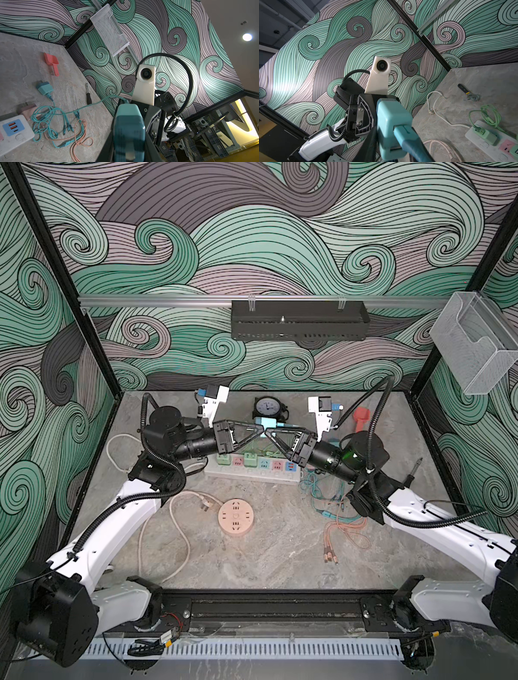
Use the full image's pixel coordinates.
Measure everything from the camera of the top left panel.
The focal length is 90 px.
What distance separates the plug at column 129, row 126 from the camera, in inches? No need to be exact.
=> 3 in
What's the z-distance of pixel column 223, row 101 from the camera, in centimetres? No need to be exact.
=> 68 cm
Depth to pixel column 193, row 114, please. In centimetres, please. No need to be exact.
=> 75 cm
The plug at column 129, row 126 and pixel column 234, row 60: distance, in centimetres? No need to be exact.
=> 93 cm
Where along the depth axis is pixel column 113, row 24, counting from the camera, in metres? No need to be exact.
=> 0.62 m
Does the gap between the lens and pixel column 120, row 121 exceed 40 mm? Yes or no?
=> Yes
